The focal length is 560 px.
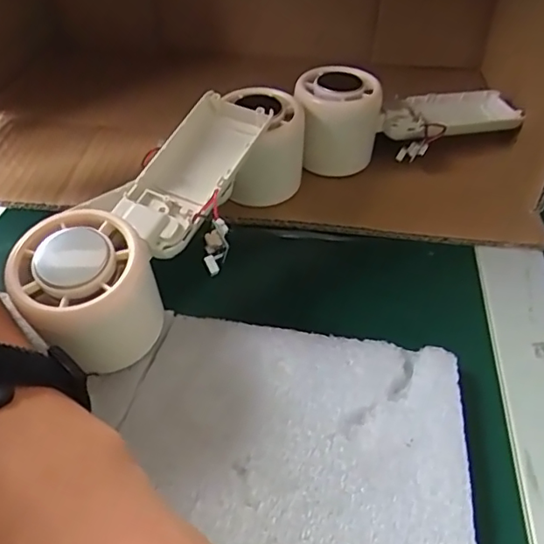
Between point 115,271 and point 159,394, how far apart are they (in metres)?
0.058

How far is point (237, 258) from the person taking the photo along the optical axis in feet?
1.143

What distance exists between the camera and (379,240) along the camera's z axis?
35.0cm

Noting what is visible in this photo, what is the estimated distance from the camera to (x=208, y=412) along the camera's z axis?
24.4cm

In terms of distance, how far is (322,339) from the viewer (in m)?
0.278

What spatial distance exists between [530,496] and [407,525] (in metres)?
0.062

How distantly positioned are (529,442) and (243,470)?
0.421 ft

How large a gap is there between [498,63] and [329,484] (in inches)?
27.09

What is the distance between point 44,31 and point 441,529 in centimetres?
54.4

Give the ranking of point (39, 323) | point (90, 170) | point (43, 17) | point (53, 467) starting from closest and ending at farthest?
point (53, 467)
point (39, 323)
point (90, 170)
point (43, 17)

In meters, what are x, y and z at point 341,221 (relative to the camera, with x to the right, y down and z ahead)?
(0.043, -0.031, 0.350)

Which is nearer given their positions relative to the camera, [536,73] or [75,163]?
[75,163]

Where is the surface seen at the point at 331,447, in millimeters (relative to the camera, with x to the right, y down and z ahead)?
(25, 72, 231)

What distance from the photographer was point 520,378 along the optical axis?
277 mm

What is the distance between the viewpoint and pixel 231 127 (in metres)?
0.317

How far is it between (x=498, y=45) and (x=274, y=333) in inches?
22.84

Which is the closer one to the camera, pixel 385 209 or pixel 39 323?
pixel 39 323

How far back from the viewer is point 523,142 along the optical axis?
412 millimetres

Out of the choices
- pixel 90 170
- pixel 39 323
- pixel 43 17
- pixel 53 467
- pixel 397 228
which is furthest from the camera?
pixel 43 17

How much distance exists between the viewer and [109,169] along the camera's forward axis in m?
0.389

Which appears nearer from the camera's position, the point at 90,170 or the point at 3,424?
the point at 3,424

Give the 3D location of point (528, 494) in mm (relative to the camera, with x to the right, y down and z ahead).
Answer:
(107, 93, 235)

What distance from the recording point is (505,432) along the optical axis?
254 millimetres
